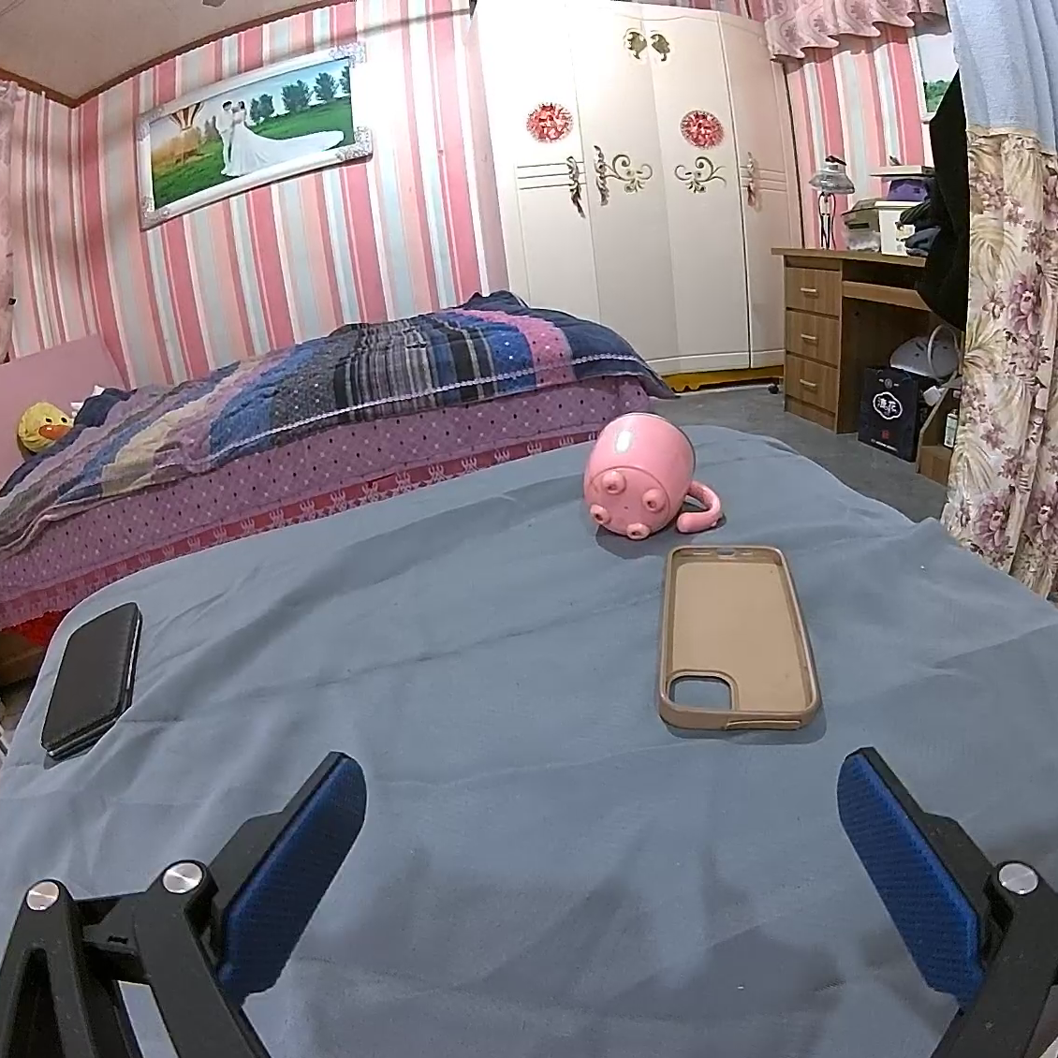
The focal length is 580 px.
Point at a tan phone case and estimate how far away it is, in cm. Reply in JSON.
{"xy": [730, 614], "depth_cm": 31.9}
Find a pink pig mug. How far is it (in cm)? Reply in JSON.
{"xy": [642, 462], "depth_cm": 38.6}
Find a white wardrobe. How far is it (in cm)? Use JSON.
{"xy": [642, 124], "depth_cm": 203.0}
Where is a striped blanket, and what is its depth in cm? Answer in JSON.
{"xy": [492, 348], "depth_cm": 119.1}
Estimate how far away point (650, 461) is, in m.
0.39
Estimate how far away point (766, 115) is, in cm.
211.4
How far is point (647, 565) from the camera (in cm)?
37.6
